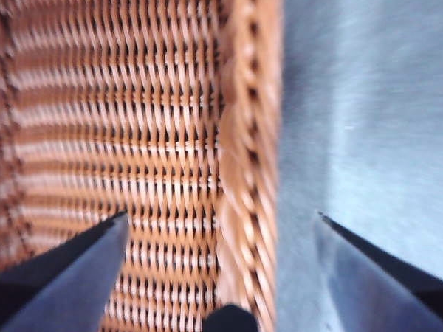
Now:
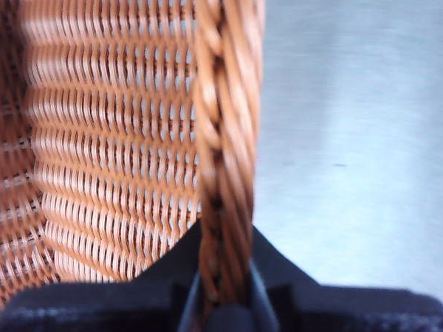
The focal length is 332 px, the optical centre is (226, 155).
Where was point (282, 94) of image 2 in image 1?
[304, 197]
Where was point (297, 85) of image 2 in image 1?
[335, 181]
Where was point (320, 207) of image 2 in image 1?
out of view
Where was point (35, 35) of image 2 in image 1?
out of view
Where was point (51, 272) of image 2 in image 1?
out of view
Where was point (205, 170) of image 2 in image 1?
moved
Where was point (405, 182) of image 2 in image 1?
out of view
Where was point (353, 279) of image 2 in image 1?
out of view
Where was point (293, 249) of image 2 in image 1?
out of view
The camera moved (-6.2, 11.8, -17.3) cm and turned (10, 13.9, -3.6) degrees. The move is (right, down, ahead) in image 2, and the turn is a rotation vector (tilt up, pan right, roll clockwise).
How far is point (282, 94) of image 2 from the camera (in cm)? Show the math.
In image 1: (304, 197)
Lens distortion: small
Corrected for the turn = (304, 197) rotated by (-10, -13.9, 3.6) degrees = (219, 259)
Parallax in y = 259 - 94 = 165 px
Pixels from centre = 259 - 155 = 104 px
Depth = (focal length * move down - pixels from centre * move ahead) / parallax = (332 * 11.8 - 104 * (-17.3)) / 165 = (3917.6 - (-1799.2)) / 165 = 5716.8 / 165 = 34.6 cm
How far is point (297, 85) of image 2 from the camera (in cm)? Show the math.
In image 1: (335, 181)
Lens distortion: small
Corrected for the turn = (335, 181) rotated by (-10, -13.9, 3.6) degrees = (249, 243)
Parallax in y = 243 - 85 = 158 px
Pixels from centre = 243 - 155 = 88 px
Depth = (focal length * move down - pixels from centre * move ahead) / parallax = (332 * 11.8 - 88 * (-17.3)) / 158 = (3917.6 - (-1522.4)) / 158 = 5440 / 158 = 34.4 cm
